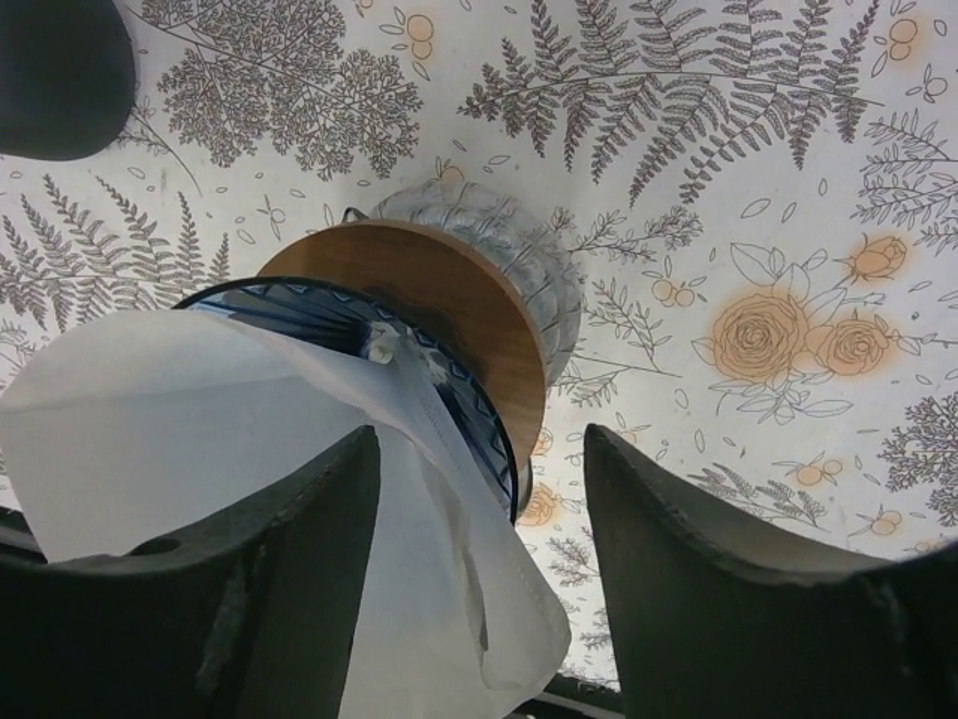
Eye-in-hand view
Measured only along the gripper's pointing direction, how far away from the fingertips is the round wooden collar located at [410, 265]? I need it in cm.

4.5 cm more.

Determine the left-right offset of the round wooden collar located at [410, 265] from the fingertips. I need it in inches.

My estimate is 0.7 in to the left.

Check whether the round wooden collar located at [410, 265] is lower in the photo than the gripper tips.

No.

